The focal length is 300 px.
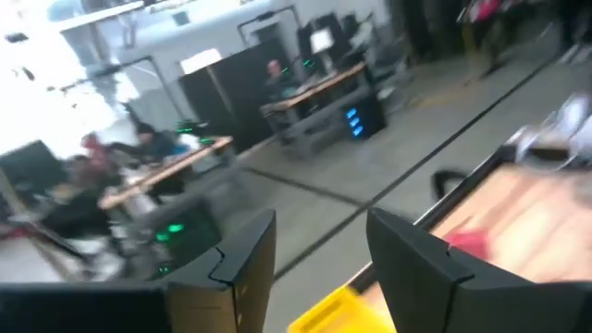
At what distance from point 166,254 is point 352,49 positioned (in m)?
3.320

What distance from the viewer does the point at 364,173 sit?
3.207 m

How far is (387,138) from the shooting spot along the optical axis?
12.975 ft

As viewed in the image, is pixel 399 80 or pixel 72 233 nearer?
pixel 72 233

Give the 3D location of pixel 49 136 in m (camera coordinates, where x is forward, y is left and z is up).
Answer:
(3.611, 3.032, 0.398)

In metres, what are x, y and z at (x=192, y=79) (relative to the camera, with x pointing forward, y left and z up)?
(3.852, 1.358, 1.161)

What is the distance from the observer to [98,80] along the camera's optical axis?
3.857m

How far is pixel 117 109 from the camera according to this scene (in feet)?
12.925

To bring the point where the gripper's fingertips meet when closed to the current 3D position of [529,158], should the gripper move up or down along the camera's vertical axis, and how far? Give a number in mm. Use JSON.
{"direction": "up", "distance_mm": 43}

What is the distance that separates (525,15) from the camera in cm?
417.9

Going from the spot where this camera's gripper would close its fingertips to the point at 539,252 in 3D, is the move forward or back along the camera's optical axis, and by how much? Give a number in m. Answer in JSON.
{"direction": "forward", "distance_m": 0.380}

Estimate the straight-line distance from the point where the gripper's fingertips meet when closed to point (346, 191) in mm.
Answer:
2916

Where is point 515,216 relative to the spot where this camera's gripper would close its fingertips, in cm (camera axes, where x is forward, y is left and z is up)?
(47.3, -41.7, -7.5)

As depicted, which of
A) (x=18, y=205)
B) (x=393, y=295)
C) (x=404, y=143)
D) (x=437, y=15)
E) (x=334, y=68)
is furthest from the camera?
(x=437, y=15)

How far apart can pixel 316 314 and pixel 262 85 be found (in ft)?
13.011

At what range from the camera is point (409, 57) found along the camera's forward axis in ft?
17.147

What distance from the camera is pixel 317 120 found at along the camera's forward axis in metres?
4.192

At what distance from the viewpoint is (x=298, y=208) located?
9.989 feet

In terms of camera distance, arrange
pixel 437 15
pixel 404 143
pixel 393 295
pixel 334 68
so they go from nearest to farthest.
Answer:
pixel 393 295 < pixel 404 143 < pixel 334 68 < pixel 437 15

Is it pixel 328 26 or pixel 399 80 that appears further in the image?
pixel 399 80

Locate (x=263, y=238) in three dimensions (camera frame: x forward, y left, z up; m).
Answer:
(0.081, 0.009, -0.019)

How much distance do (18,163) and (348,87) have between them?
12.203 feet

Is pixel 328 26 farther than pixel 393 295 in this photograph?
Yes

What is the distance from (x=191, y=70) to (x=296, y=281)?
11.066 ft

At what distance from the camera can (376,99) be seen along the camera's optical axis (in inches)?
162.93

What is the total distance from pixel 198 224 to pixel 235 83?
6.537 ft

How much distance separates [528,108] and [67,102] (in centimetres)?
536.3
